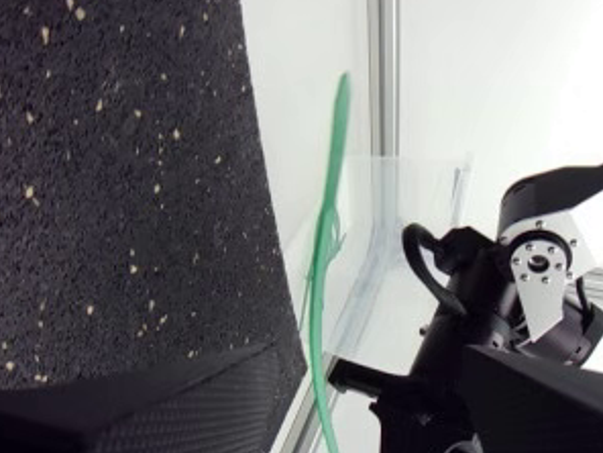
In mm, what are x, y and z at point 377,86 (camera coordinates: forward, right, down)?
(687, 114, -216)

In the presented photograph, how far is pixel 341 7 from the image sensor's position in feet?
1.70

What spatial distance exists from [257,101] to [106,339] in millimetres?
231

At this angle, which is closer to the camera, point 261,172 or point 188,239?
point 188,239

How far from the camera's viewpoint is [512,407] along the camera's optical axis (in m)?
0.08

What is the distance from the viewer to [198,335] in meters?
0.34

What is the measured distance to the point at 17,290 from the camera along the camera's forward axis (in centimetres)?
18.5

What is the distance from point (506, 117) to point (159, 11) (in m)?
0.58

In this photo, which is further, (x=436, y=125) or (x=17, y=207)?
(x=436, y=125)

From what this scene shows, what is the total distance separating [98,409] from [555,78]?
0.70 meters

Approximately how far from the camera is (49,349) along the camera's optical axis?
206 millimetres

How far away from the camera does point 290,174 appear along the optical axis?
0.48 metres

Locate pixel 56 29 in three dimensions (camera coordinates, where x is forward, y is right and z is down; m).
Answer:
(0.177, -0.115, -0.088)

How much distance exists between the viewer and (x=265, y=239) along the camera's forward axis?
0.43m

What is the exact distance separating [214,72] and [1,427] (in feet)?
0.94

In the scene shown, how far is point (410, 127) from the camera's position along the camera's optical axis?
743mm

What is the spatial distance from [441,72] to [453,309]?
0.49m

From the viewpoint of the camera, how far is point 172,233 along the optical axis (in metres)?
0.29

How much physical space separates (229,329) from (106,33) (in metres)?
0.26

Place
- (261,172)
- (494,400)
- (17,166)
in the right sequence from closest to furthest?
(494,400)
(17,166)
(261,172)

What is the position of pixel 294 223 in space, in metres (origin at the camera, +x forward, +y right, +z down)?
(0.512, -0.008, -0.003)

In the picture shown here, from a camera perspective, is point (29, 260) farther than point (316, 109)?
No

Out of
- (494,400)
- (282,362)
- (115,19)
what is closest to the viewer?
(494,400)
